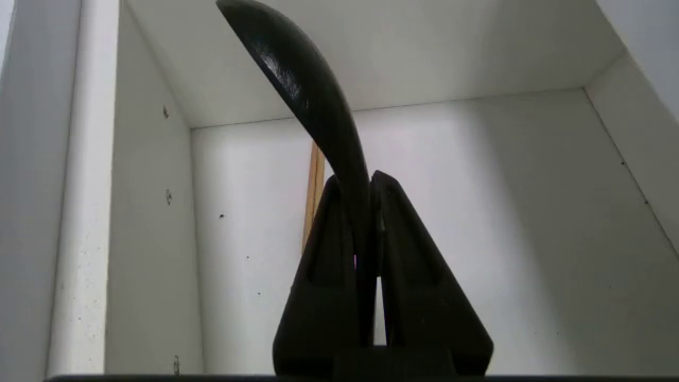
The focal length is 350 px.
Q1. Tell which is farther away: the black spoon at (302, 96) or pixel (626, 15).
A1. Pixel (626, 15).

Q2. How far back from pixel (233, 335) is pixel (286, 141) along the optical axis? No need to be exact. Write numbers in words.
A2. Six centimetres.

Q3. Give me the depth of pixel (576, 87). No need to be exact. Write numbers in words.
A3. Thirty-four centimetres.

